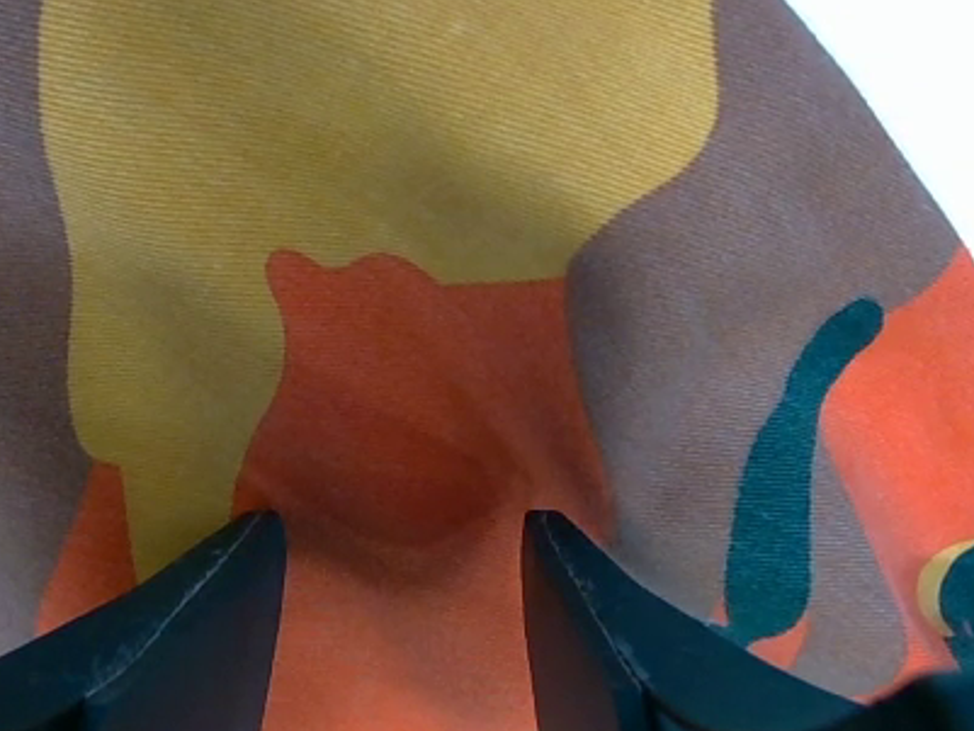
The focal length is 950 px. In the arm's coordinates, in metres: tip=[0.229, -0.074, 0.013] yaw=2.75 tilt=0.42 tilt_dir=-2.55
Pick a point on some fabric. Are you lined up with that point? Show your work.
Fabric: pixel (389, 185)
Where the gripper would land: (397, 510)
Gap right in the picture ≈ 0.000 m
Gap up in the picture ≈ 0.052 m
Picture right, in the arm's axes = (cos(yaw), sin(yaw)) = (cos(2.75), sin(2.75)) = (-0.924, 0.382)
Picture up, in the arm's axes = (-sin(yaw), cos(yaw)) = (-0.382, -0.924)
Move = gap right × picture right + gap up × picture up = 0.000 × (-0.924, 0.382) + 0.052 × (-0.382, -0.924) = (-0.020, -0.048) m
Goal = tip + move = (0.229, -0.074) + (-0.020, -0.048) = (0.209, -0.122) m
Distance to move = √((-0.020)² + (-0.048)²) = 0.052 m
Lined up (within 0.02 m)? 0.052 ≥ 0.02, so no
